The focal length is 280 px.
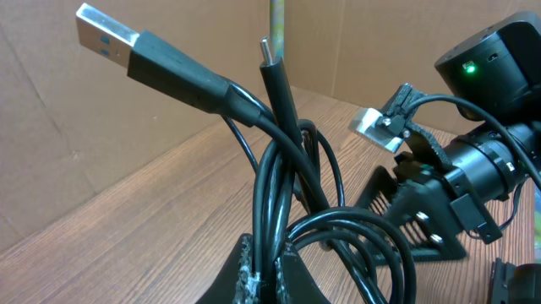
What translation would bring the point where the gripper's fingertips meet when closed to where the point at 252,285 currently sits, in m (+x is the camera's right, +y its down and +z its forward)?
(-0.003, -0.003, -0.031)

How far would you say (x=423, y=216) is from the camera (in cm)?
20.8

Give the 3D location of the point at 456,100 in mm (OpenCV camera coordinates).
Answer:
(151, -42, 222)

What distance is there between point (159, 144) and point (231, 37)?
0.369m

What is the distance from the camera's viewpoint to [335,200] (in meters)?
0.606

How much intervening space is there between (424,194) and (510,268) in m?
0.423

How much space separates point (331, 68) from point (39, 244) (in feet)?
2.949

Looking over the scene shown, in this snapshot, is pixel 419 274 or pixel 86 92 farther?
pixel 86 92

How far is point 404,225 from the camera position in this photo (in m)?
0.219

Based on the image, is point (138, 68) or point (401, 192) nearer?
point (138, 68)

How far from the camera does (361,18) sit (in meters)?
0.786

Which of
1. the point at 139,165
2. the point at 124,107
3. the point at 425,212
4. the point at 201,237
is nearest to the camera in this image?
the point at 425,212

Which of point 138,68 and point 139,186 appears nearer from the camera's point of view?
point 138,68

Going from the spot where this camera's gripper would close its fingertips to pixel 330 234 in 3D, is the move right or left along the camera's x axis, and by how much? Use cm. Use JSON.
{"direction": "right", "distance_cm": 2.4}

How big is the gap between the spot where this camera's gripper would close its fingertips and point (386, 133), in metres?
0.168

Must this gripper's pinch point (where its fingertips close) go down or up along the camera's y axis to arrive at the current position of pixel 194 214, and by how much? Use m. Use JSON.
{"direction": "down", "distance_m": 0.099}

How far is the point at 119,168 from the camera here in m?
0.662

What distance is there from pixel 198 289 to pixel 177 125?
17.56 inches

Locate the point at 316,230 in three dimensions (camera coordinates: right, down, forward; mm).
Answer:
(17, 30, 104)

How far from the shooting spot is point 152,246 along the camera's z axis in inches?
20.63

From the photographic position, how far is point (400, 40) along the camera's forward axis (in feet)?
2.475

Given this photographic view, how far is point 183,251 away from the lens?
1.689ft

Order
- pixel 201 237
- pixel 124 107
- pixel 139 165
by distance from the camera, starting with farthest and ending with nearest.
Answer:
pixel 139 165, pixel 124 107, pixel 201 237

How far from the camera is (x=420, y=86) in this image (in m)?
0.786

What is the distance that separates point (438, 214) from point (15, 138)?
2.114 feet

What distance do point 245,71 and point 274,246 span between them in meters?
0.873

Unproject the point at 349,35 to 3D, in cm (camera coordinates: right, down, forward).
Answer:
(23.8, -35.8, 83.2)
